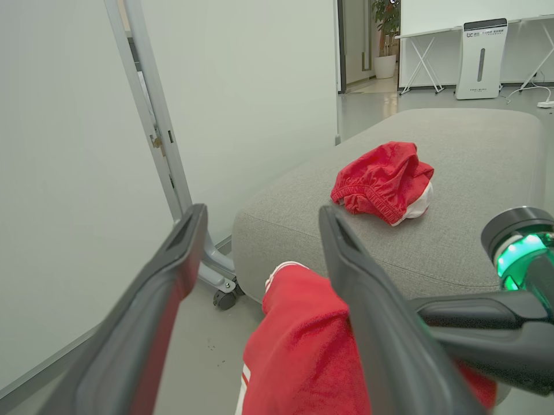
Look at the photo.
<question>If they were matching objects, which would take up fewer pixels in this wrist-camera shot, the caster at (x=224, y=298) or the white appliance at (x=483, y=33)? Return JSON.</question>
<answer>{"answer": "the white appliance"}</answer>
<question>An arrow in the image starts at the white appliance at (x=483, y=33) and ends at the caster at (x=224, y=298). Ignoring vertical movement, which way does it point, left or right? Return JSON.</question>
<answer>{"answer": "left"}</answer>
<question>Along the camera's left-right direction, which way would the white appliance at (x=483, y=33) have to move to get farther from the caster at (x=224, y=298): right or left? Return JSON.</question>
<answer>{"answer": "right"}</answer>
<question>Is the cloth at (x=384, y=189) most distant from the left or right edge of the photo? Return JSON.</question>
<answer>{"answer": "left"}</answer>
